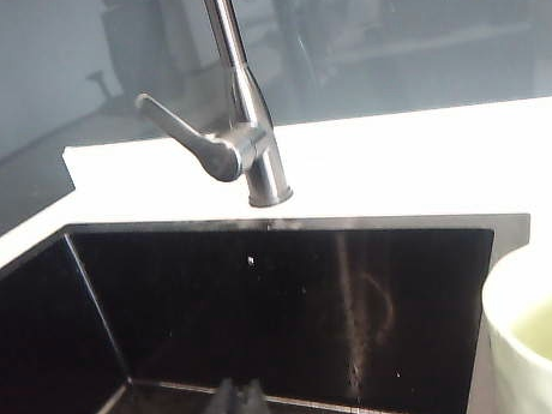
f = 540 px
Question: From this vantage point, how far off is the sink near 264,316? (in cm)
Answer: approximately 52.6 centimeters

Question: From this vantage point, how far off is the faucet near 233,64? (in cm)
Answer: approximately 51.6 centimeters

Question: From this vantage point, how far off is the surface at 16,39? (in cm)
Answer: approximately 70.3 centimeters

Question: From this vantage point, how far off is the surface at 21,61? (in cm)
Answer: approximately 71.7 centimeters

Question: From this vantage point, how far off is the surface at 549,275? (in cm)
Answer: approximately 21.9 centimeters

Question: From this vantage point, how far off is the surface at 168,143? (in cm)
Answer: approximately 67.0 centimeters

